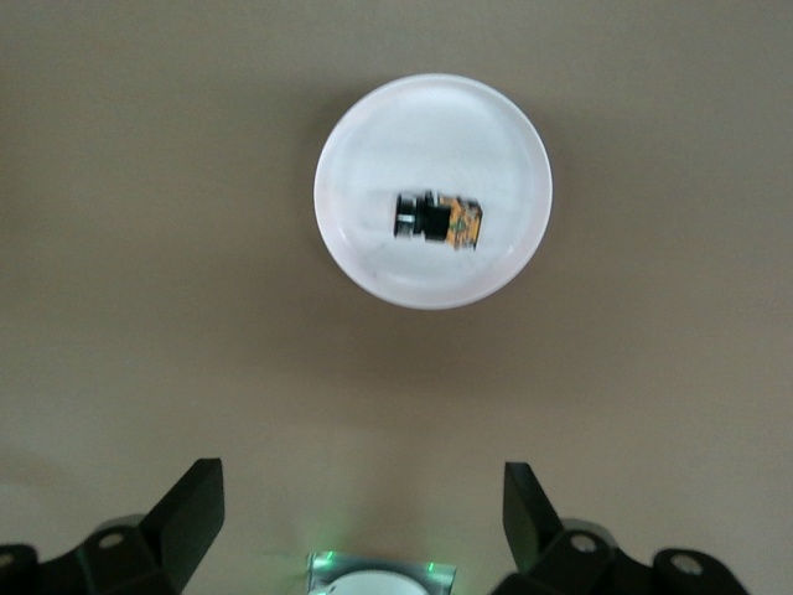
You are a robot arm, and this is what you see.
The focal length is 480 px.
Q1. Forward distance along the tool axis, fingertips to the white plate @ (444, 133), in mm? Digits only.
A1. 217

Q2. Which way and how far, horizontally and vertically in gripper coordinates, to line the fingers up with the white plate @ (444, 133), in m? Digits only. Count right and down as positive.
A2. 0.046, -0.161

